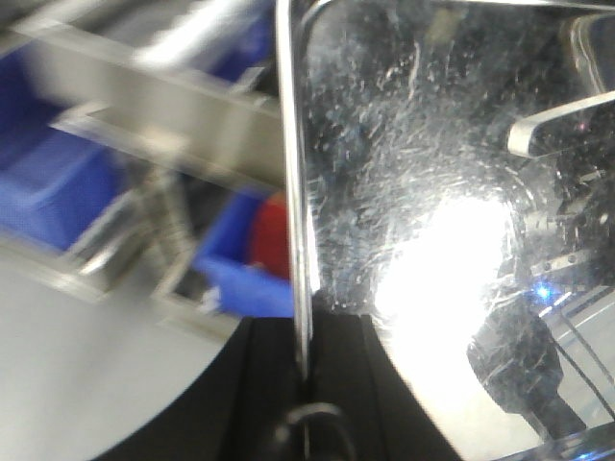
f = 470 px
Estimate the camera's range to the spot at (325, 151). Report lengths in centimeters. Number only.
14.9
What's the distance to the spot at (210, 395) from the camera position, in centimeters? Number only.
8.0
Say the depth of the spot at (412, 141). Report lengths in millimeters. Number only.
155
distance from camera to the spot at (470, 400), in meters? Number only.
0.173
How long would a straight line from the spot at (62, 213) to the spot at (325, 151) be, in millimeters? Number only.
971
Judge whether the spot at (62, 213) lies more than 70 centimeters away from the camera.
yep
